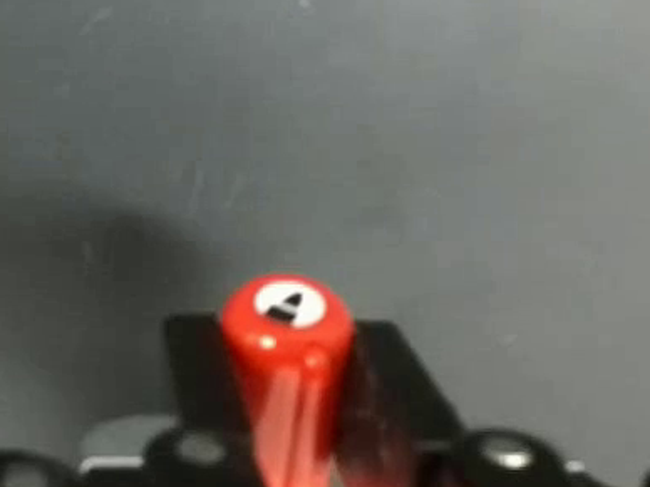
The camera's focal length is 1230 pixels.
- Camera distance of the red marker seen at x=288, y=390?
- 16.0 cm
- Depth to the spot at pixel x=156, y=46, please.
- 18.5 cm
- The spot at pixel x=474, y=452: more than 29 cm from the lens or not?
- Nope
- I want the one farther from the camera, the spot at pixel x=37, y=467 or the spot at pixel x=424, y=322.
- The spot at pixel x=424, y=322
